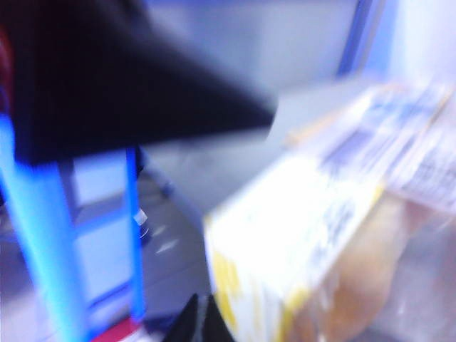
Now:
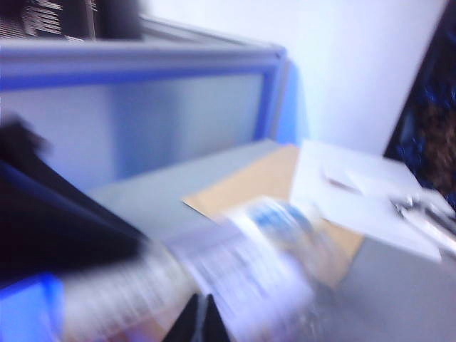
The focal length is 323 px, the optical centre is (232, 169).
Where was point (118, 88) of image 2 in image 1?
[196, 12]
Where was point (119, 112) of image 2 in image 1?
[196, 41]
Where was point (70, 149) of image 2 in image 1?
hidden
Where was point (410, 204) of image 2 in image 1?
out of view
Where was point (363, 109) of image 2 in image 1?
out of view
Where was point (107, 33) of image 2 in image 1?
out of view
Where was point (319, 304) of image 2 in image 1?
out of view
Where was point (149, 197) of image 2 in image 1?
hidden
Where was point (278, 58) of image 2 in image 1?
out of view
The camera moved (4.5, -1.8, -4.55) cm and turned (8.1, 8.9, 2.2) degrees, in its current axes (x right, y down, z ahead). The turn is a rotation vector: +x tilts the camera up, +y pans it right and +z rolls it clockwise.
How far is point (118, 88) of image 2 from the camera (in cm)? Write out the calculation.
Same point in image 1: (196, 12)
Lens distortion: small
Corrected for the turn = (196, 12) rotated by (-8.1, -8.9, -2.2) degrees = (142, 64)
Shift in x = 142 - 118 = 24 px
Pixels from centre = 142 - 232 = -90 px
Depth = (focal length · move right - pixels from centre · move ahead) / shift = (323 · 4.5 - (-90) · (-4.55)) / 24 = (1453.5 - 409.5) / 24 = 1044 / 24 = 43.5 cm
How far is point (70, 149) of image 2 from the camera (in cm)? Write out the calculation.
Same point in image 1: hidden, so can't triangulate
Estimated depth ≈ 42.5 cm
